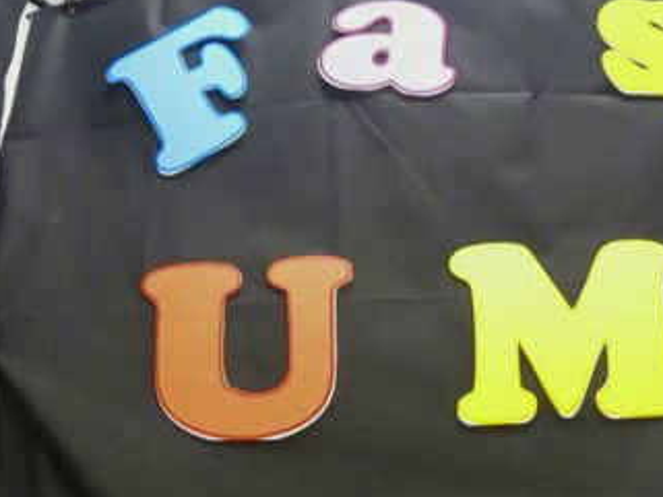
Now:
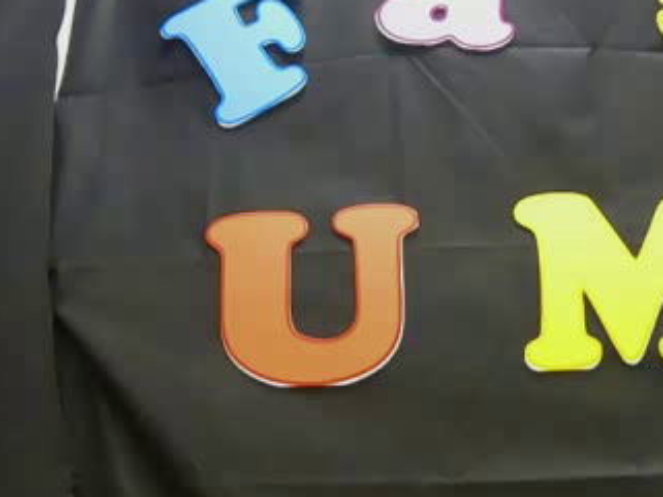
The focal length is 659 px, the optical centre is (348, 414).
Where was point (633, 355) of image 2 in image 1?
[568, 408]
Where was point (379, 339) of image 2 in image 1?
[311, 393]
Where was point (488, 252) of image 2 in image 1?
[423, 304]
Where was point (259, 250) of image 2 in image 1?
[194, 302]
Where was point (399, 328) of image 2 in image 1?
[331, 382]
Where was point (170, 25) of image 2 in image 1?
[115, 69]
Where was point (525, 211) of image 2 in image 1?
[461, 262]
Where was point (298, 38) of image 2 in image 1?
[240, 83]
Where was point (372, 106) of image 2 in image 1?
[311, 154]
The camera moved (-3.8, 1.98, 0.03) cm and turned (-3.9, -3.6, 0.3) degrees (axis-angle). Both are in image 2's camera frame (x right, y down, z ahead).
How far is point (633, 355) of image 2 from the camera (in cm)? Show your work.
In image 1: (568, 408)
Lens distortion: too large to triangulate
Depth ~ 85.2 cm
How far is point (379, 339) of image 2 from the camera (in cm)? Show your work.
In image 1: (311, 393)
Lens distortion: too large to triangulate
Depth ~ 90.1 cm
